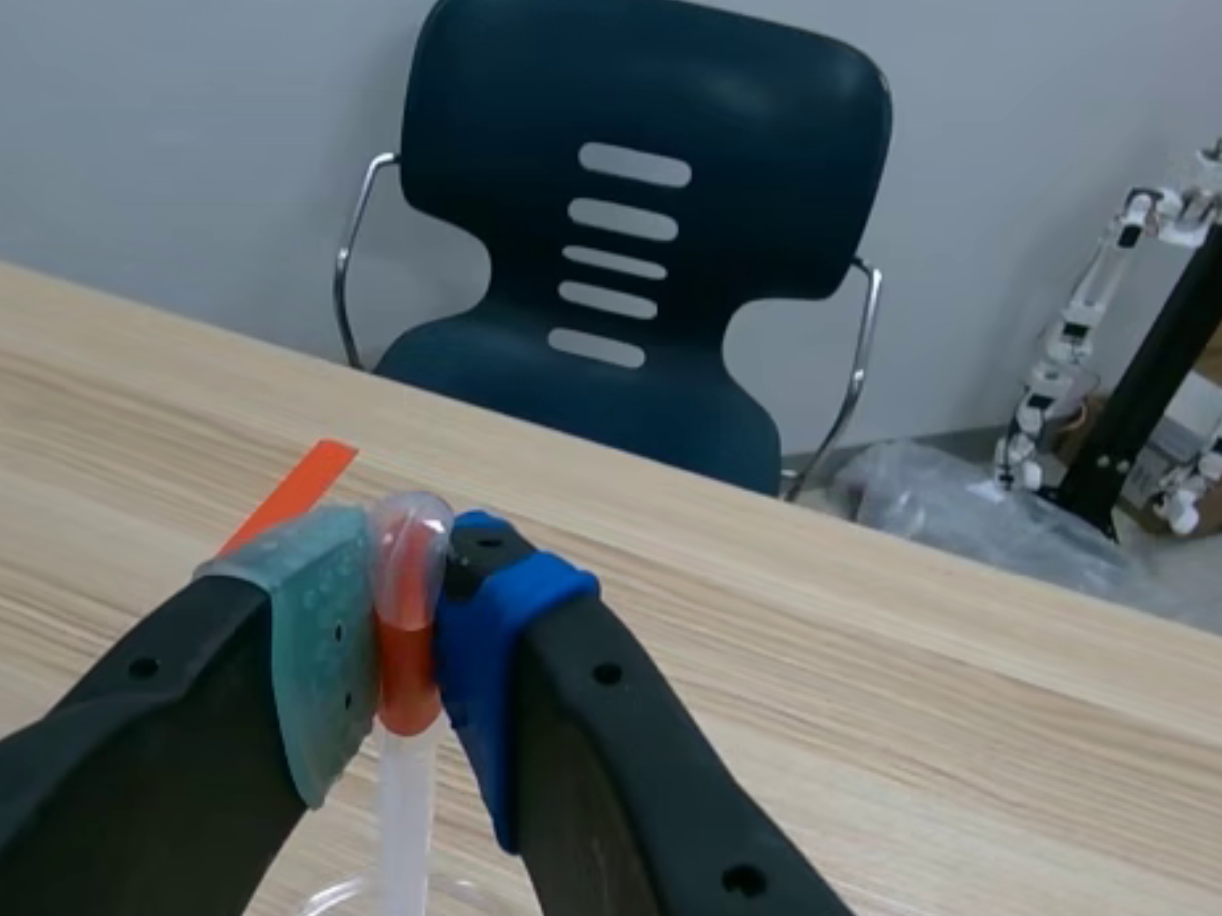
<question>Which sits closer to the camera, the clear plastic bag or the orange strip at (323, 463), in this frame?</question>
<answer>the orange strip</answer>
